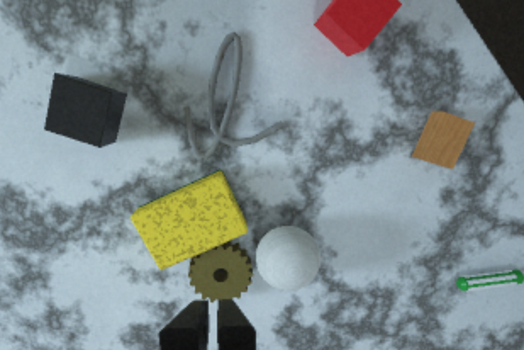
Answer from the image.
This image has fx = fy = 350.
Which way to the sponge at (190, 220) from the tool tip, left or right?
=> Left.
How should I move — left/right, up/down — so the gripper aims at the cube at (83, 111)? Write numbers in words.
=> Ten centimetres to the left; ten centimetres up.
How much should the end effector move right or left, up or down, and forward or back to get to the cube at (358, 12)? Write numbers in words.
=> Ten centimetres to the right; sixteen centimetres up; twelve centimetres forward.
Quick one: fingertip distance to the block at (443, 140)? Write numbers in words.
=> Twenty-five centimetres.
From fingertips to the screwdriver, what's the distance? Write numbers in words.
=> Thirty-one centimetres.
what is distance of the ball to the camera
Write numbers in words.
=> Twenty-eight centimetres.
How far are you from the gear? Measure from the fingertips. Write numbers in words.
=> Fifteen centimetres.
